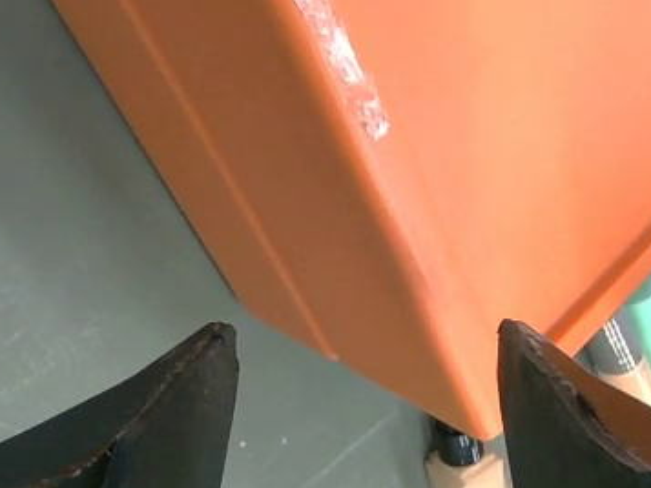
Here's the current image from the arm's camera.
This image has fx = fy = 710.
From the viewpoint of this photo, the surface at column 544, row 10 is 17.7cm away.
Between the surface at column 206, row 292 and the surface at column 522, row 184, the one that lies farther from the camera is the surface at column 206, row 292.
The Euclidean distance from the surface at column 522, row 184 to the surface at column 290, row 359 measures 17.2cm.
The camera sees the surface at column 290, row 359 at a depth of 32.6cm.
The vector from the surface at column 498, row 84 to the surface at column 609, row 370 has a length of 30.9cm.
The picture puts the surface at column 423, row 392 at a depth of 20.0cm.
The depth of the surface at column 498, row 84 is 17.3cm.
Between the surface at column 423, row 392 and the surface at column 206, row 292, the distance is 12.6cm.
